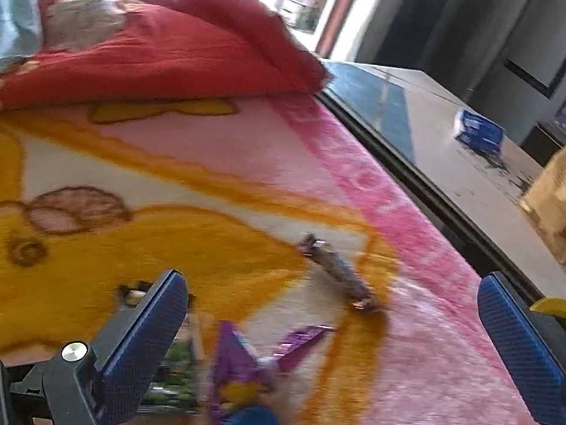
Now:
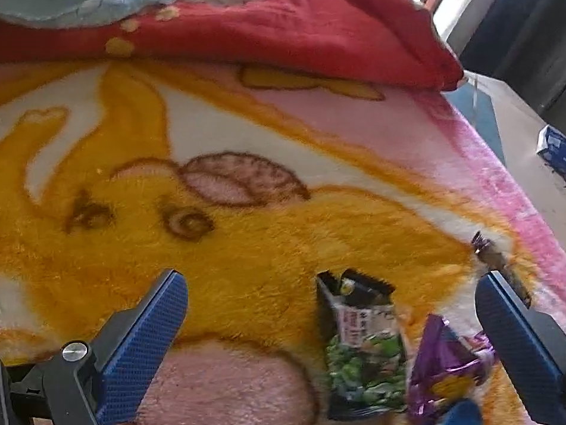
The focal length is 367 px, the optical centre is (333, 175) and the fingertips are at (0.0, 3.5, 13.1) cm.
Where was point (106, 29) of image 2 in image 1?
out of view
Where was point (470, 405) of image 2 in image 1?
[262, 411]
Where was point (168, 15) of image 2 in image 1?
[27, 69]
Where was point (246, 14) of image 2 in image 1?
[93, 55]
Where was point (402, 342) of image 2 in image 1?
[192, 347]
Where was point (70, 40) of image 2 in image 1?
out of view
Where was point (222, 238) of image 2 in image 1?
[52, 262]
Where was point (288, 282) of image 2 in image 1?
[101, 295]
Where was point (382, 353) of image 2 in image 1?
[172, 357]
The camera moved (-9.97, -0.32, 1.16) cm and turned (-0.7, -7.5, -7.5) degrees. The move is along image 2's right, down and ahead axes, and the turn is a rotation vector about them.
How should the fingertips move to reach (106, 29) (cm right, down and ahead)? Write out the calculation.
Match in image 1: out of view, so can't triangulate
Estimated depth ~ 23.2 cm
Right of the camera ~ -17.9 cm
Down from the camera ~ -11.5 cm
From the fingertips = (right, down, depth) - fingertips = (-17.9, -11.5, 23.2) - (0.0, 3.5, 13.1) = (-17.9, -15.0, 10.1) cm
Between the fingers? no
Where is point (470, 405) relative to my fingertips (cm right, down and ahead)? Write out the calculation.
Match in image 1: (262, 411)
Lens distortion: too large to triangulate
Estimated depth ~ 14.8 cm
Right of the camera ~ 6.8 cm
Down from the camera ~ 11.5 cm
From the fingertips = (right, down, depth) - fingertips = (6.8, 11.5, 14.8) - (0.0, 3.5, 13.1) = (6.8, 8.0, 1.7) cm
Between the fingers? no
